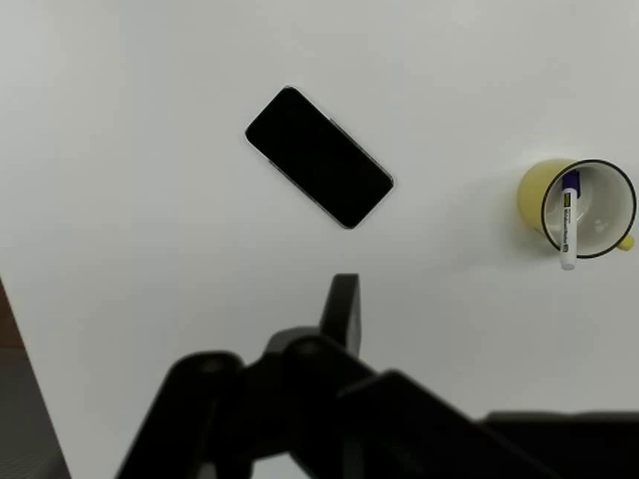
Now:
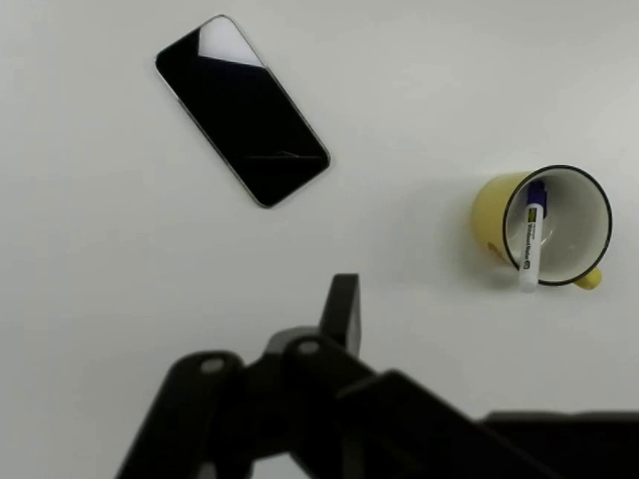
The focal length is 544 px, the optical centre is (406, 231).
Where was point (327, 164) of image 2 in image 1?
[391, 185]
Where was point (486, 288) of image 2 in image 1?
[538, 259]
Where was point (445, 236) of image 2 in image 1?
[496, 224]
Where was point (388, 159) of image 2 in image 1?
[439, 170]
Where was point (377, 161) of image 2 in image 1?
[431, 174]
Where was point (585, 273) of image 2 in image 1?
[616, 244]
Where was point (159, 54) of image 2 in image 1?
[248, 127]
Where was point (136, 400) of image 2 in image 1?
hidden
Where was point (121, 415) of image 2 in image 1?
hidden
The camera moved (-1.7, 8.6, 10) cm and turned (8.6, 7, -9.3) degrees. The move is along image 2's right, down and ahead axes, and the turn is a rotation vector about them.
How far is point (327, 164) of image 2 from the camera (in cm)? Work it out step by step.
Same point in image 1: (391, 185)
Lens distortion: small
With the camera's turn undone = (391, 185) rotated by (-8.6, -7, 9.3) degrees = (325, 259)
Shift in y = 259 - 164 = 95 px
Pixels from centre = 259 - 231 = 28 px
Depth = (focal length · move down - pixels from centre · move ahead) / shift = (544 · 8.6 - 28 · 10) / 95 = (4678.4 - 280) / 95 = 4398.4 / 95 = 46.3 cm
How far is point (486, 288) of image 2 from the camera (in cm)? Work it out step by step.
Same point in image 1: (538, 259)
Lens distortion: small
With the camera's turn undone = (538, 259) rotated by (-8.6, -7, 9.3) degrees = (459, 356)
Shift in y = 356 - 288 = 68 px
Pixels from centre = 356 - 231 = 125 px
Depth = (focal length · move down - pixels from centre · move ahead) / shift = (544 · 8.6 - 125 · 10) / 68 = (4678.4 - 1250) / 68 = 3428.4 / 68 = 50.4 cm
